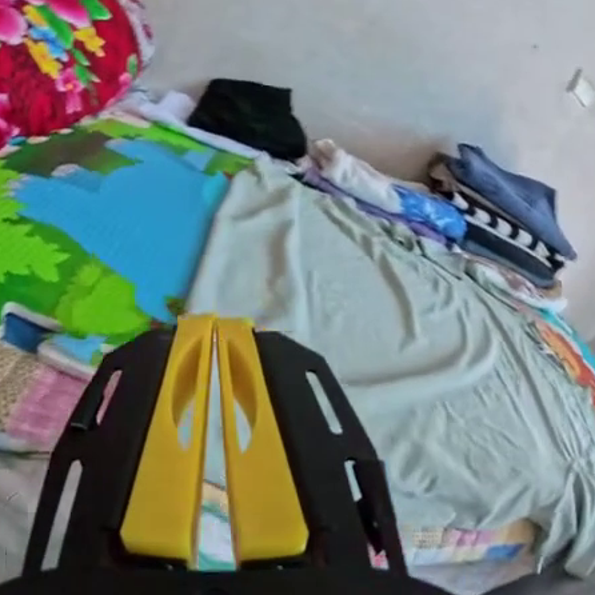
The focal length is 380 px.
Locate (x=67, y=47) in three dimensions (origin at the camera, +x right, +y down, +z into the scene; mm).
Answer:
(-435, -515, 566)

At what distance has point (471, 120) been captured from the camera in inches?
52.51

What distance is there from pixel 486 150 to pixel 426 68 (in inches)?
16.25

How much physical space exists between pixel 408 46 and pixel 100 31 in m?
1.014

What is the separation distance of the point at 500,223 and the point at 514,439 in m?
0.826

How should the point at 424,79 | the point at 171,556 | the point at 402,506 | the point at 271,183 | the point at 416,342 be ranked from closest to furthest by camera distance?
the point at 171,556, the point at 402,506, the point at 416,342, the point at 271,183, the point at 424,79

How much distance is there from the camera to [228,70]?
1171mm

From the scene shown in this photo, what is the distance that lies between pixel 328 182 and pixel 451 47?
2.592ft

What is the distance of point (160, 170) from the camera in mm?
642

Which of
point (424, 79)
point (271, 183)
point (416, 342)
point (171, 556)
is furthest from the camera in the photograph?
point (424, 79)

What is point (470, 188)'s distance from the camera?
1114 mm

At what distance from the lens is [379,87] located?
1.254m

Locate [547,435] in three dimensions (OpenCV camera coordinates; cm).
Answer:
(41.4, 21.3, 52.5)

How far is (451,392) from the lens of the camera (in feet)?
1.656

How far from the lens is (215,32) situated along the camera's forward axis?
42.87 inches

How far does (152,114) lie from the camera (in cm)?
88.2

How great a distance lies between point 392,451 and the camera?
14.78 inches

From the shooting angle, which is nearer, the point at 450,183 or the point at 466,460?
the point at 466,460

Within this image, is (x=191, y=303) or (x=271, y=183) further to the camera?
(x=271, y=183)

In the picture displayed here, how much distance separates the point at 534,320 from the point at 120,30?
1.425 m

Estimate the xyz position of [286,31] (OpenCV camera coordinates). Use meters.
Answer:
(-0.003, -0.905, 1.115)

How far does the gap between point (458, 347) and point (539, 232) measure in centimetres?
76.4
